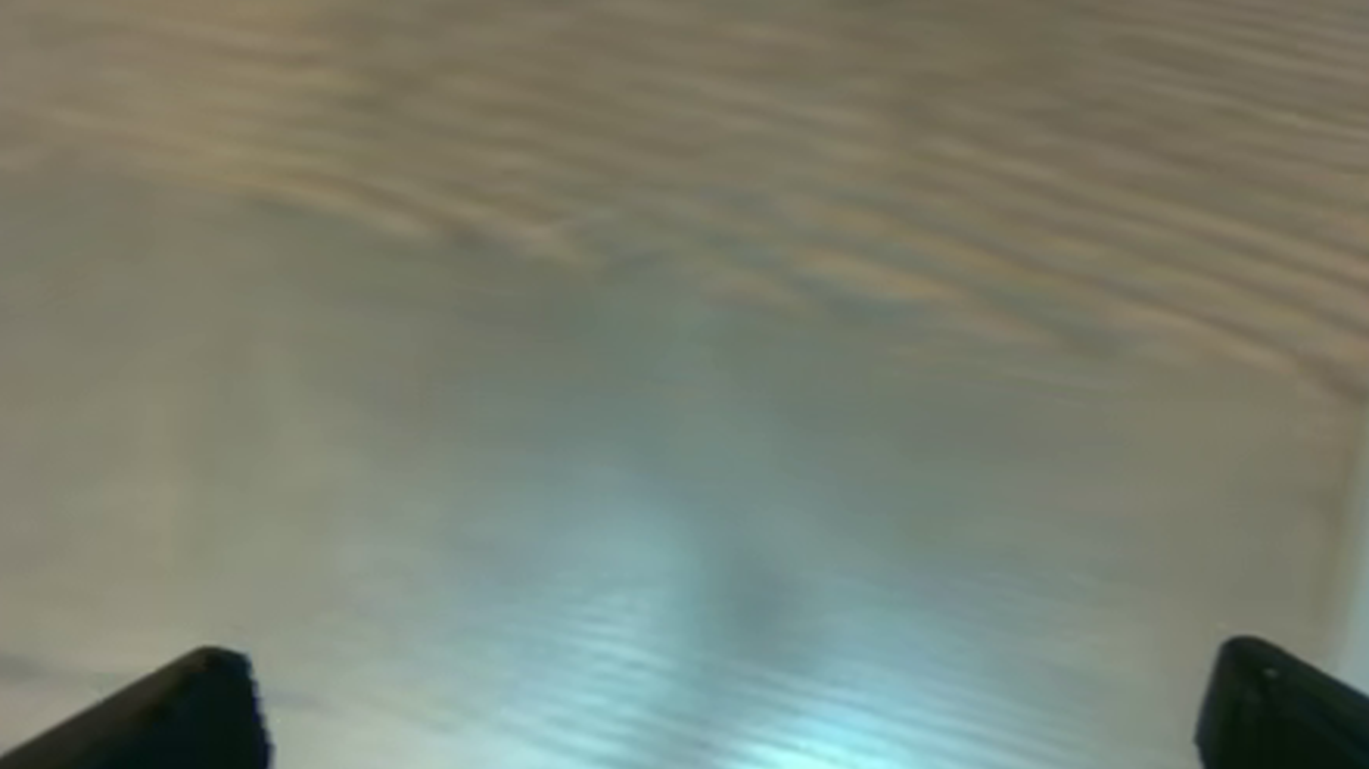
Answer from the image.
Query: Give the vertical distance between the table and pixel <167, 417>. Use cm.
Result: 0.0
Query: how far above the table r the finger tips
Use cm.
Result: 26.5
